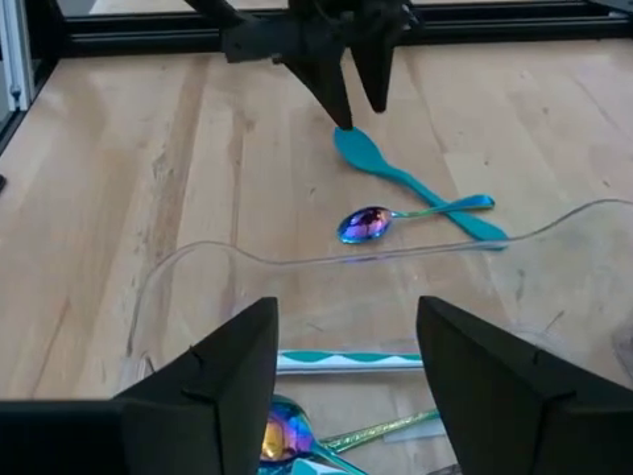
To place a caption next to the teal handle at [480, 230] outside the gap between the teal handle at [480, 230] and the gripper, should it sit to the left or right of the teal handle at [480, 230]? right
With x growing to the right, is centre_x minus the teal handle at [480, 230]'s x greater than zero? no
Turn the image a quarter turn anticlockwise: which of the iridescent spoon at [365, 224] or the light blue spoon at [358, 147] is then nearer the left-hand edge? the light blue spoon
